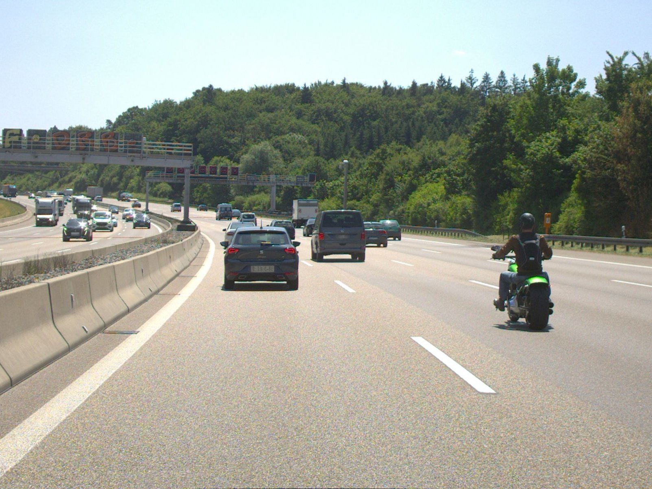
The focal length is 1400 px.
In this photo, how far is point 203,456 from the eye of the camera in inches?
354

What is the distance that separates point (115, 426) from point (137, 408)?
39.8 inches

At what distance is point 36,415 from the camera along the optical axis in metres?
10.9

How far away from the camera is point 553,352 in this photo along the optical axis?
16128 mm

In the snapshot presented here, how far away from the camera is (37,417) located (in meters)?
10.7

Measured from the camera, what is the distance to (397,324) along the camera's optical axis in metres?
20.4

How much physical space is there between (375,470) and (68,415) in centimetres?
324

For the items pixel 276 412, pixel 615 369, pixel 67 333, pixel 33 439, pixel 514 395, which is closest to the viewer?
pixel 33 439

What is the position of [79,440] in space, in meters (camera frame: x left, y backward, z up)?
(1.70, -9.64, -1.35)

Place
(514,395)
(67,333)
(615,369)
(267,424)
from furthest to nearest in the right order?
(67,333) > (615,369) > (514,395) > (267,424)

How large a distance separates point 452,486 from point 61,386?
5.67m

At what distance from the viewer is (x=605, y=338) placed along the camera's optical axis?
1821 cm

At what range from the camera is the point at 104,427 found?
10.2m

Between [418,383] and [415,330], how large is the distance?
611cm

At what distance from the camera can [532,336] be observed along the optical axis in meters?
18.3

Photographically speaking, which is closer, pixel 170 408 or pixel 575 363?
pixel 170 408

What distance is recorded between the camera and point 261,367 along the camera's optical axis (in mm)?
14444

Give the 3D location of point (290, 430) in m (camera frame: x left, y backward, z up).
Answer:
(0.26, -10.12, -1.34)

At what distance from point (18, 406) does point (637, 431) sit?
4896mm

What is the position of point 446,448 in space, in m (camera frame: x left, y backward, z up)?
(-0.80, -9.38, -1.35)

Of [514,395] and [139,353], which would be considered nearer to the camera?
[514,395]

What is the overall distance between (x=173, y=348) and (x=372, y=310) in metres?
7.68

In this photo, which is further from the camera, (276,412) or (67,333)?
(67,333)
